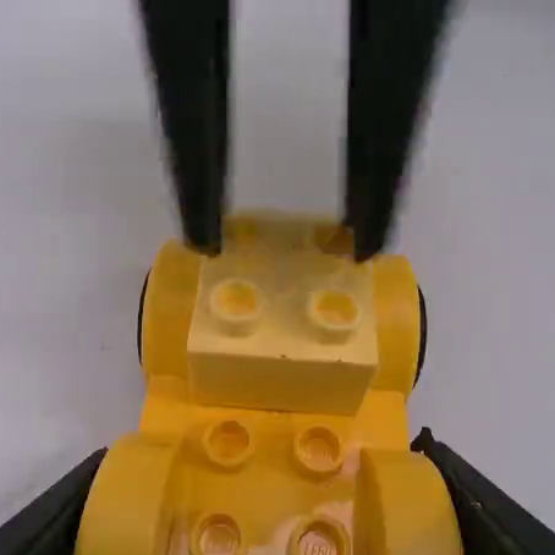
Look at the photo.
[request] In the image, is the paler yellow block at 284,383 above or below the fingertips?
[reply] above
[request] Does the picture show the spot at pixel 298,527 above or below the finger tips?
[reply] below
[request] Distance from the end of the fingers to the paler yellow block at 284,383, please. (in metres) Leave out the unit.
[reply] 0.022
